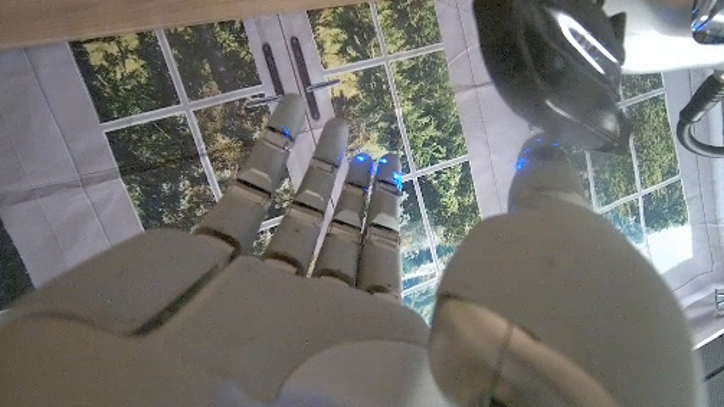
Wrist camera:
measured depth of the surface at <337, 92>: 55.0cm.
range the surface at <337, 92> to the surface at <143, 42>: 28.2cm.
depth to the surface at <200, 193>: 52.3cm.
straight-line distance the surface at <134, 219> to the surface at <143, 22>: 25.7cm.
